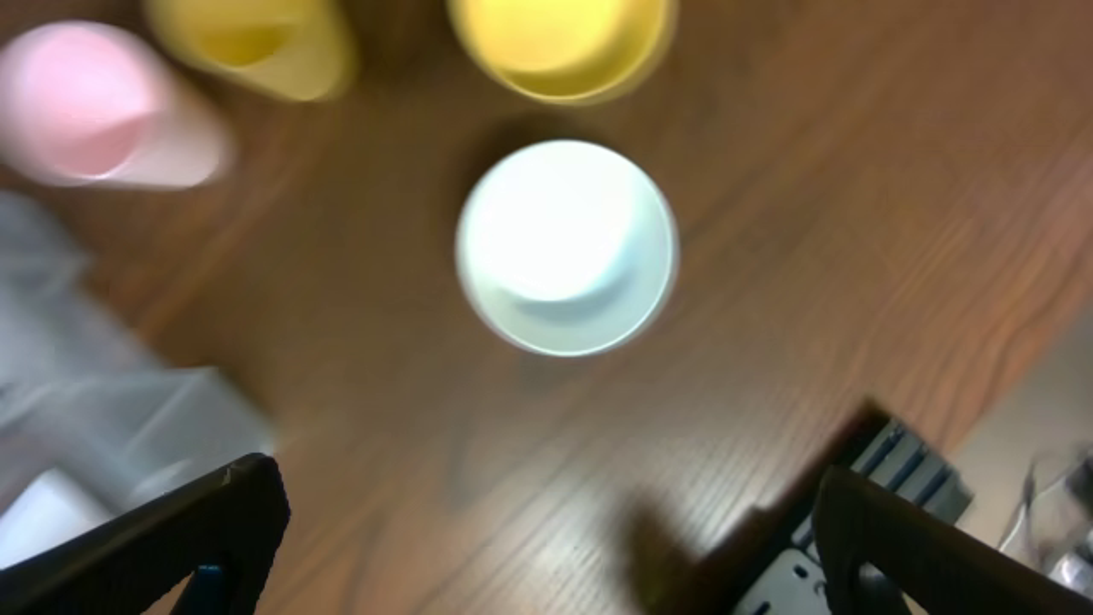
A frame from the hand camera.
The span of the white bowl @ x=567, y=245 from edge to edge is 124 millimeters.
